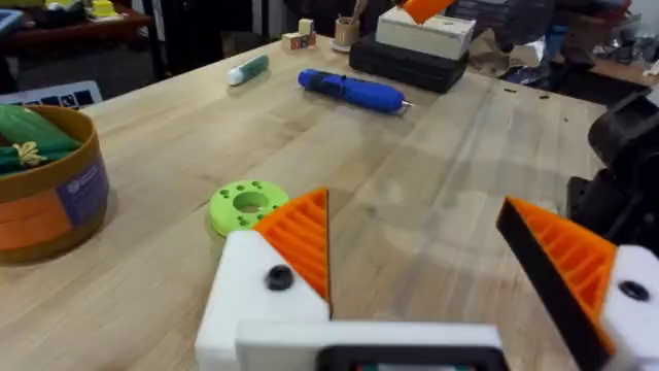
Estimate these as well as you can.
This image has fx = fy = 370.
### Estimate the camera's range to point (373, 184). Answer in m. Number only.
0.495

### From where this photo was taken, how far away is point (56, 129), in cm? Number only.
37.6

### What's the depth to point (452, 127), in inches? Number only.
26.0

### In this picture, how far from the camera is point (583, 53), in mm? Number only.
1372

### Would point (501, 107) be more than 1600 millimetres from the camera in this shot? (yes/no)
No.

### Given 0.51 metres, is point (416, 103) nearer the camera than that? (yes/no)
No.

